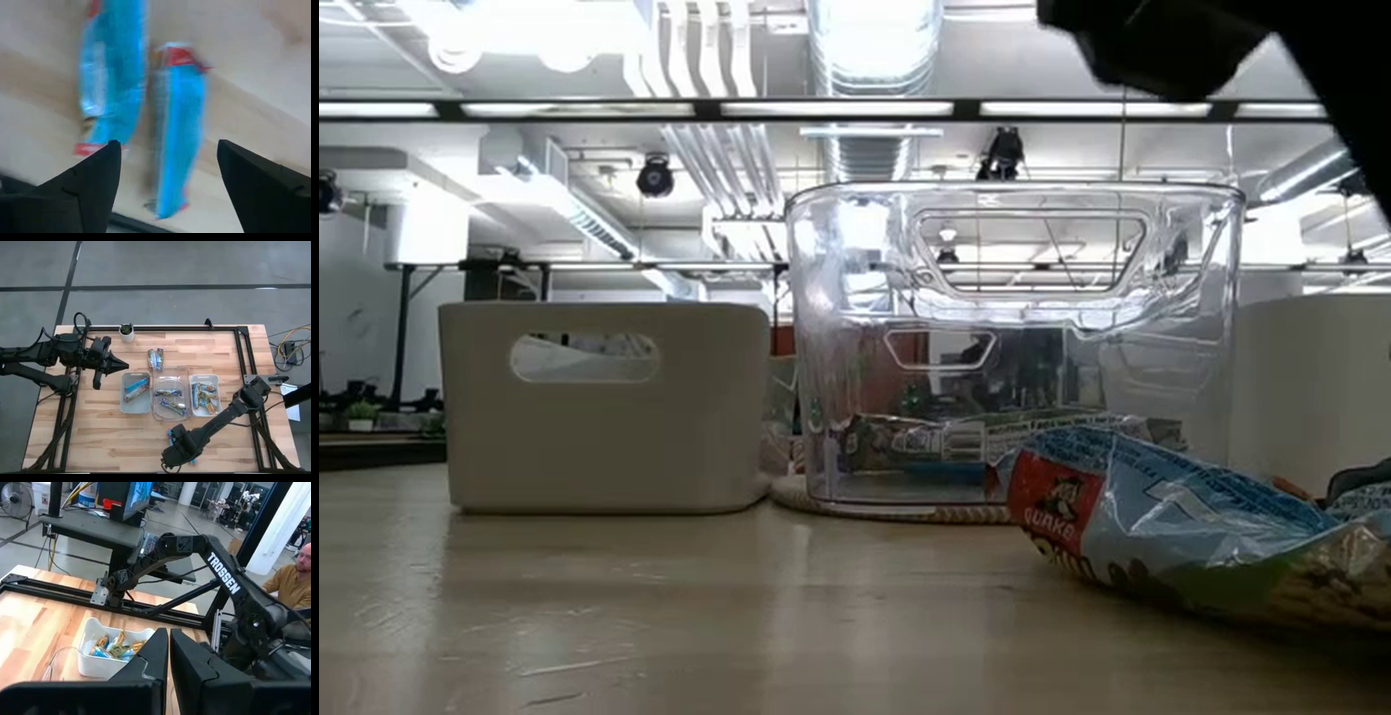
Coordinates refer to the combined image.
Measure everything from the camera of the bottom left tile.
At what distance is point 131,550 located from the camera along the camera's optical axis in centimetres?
95.8

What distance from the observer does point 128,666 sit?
0.065 m

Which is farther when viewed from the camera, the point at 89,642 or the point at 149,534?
the point at 149,534

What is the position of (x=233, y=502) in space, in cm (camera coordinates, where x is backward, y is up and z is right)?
(-510.5, 232.0, 188.0)

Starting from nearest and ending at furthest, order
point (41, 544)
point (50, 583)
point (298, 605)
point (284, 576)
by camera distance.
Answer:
point (50, 583) < point (298, 605) < point (284, 576) < point (41, 544)

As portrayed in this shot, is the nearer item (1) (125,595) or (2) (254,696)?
(2) (254,696)

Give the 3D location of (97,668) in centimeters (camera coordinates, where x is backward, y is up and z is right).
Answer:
(-48.4, -16.3, -13.6)

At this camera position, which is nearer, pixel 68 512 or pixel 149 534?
pixel 68 512

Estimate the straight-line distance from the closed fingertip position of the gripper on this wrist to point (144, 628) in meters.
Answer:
0.620

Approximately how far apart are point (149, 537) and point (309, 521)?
465.1 centimetres

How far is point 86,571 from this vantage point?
8.642ft

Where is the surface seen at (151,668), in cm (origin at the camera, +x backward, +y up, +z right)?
(-6.4, -2.2, -0.1)

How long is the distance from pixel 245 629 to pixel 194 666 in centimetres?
34.5

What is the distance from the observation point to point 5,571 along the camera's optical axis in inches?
84.65

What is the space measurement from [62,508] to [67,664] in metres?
0.900

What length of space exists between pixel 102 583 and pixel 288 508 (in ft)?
12.817

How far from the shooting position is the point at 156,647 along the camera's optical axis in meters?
0.080

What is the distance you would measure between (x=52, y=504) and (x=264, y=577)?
3.993 metres

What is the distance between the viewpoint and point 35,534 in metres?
3.106

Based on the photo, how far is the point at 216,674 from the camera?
6.2cm

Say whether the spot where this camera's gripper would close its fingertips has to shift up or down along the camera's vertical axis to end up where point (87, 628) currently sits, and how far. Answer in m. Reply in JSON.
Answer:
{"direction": "down", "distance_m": 0.059}

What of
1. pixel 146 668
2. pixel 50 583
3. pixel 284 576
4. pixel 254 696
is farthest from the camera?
pixel 284 576

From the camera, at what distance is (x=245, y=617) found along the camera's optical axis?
37.1 centimetres

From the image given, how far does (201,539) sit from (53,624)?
1.574ft

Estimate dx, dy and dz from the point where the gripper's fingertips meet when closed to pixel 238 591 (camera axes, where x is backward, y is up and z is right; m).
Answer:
(-0.276, 0.032, 0.143)

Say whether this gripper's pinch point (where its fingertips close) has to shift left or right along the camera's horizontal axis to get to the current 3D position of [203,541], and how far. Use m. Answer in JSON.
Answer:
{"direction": "right", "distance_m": 0.091}

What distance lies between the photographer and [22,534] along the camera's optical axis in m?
2.973
